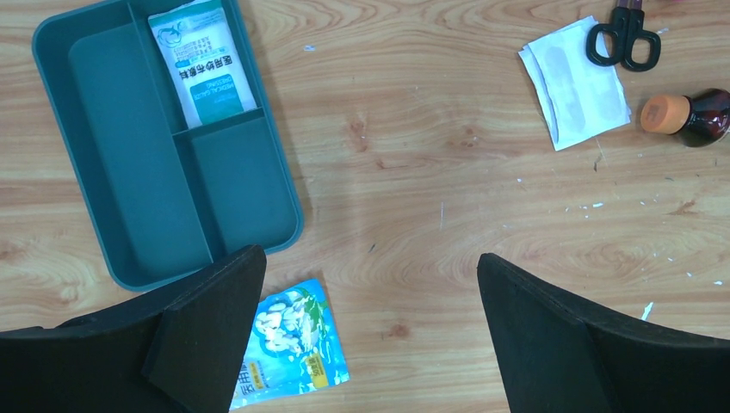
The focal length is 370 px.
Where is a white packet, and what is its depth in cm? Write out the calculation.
Pixel: (191, 30)
Opposite edges: (169, 73), (236, 50)
Apparent size = √((236 - 169)² + (73 - 50)²) = 71 px
Real size ≈ 5.7 cm
Distance = focal length × real size / apparent size = 370 × 5.7 / 71 = 29.7 cm
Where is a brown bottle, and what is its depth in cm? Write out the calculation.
Pixel: (693, 118)
Opposite edges: (685, 96), (685, 144)
Apparent size = 144 - 96 = 48 px
Real size ≈ 3.8 cm
Distance = focal length × real size / apparent size = 370 × 3.8 / 48 = 29.3 cm
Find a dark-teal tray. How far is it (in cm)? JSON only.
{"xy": [188, 189], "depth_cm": 28.3}
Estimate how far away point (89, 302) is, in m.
0.313
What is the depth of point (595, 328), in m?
0.073
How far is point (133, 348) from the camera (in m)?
0.068
